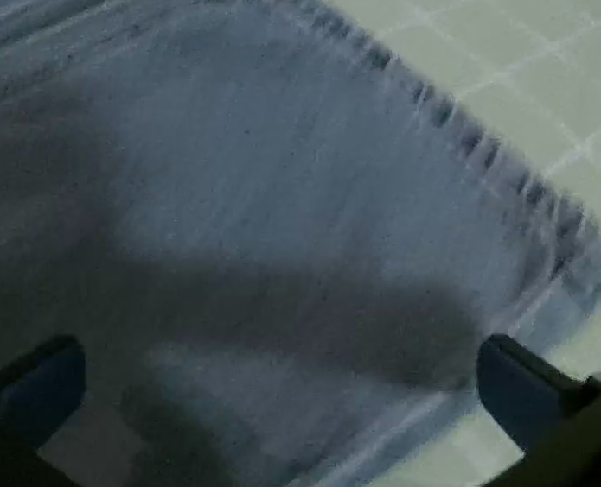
Please tell me whether point 343,234 or point 90,452 is farther from the camera. Answer in a sentence. Of the pair point 343,234 and point 90,452, the one farther out is point 343,234.
Please tell me whether point 362,329 or point 520,161 is farther from the camera. Answer in a sentence. Of the pair point 362,329 and point 520,161, the one farther out is point 520,161.
Please tell me whether point 329,312 or point 327,71 is farther from the camera. Answer in a sentence. Of the pair point 329,312 and point 327,71, the one farther out is point 327,71.
Could you estimate how far point 377,124 is from the camera, in inches? Answer in a sentence. The camera sees point 377,124 at a depth of 9.0 inches.
